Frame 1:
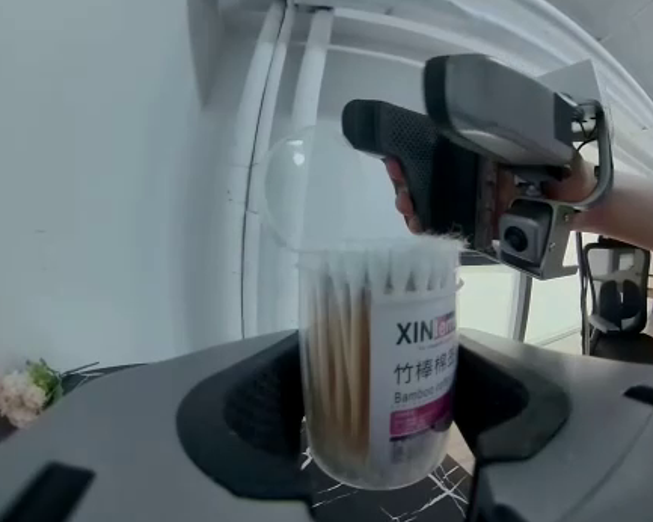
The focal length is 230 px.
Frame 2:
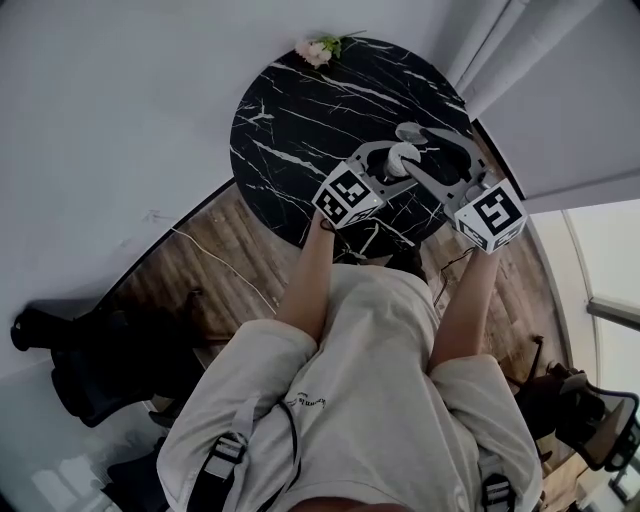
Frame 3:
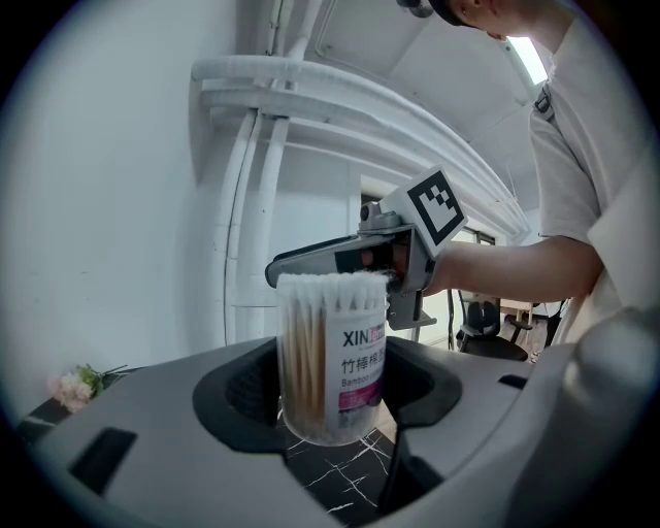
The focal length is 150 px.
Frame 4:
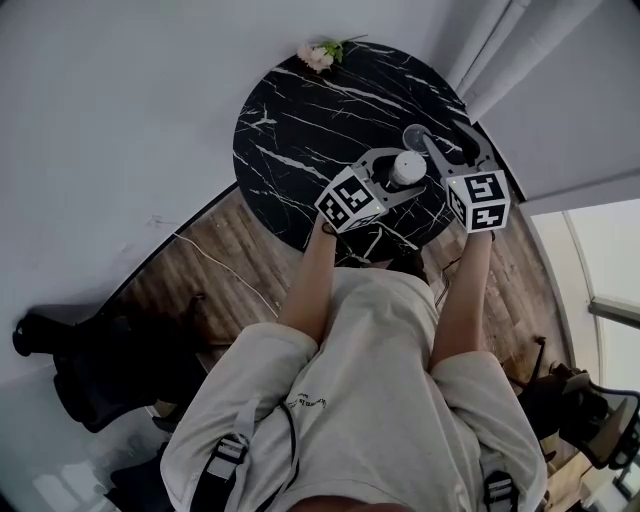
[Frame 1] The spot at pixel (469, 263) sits 136.3 centimetres from the camera.
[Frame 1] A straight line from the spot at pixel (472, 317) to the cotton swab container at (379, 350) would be 176.6 centimetres long.
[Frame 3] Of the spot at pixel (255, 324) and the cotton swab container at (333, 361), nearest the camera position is the cotton swab container at (333, 361).
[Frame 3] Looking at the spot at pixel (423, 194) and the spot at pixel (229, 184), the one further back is the spot at pixel (229, 184).
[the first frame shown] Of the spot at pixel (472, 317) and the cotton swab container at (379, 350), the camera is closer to the cotton swab container at (379, 350).
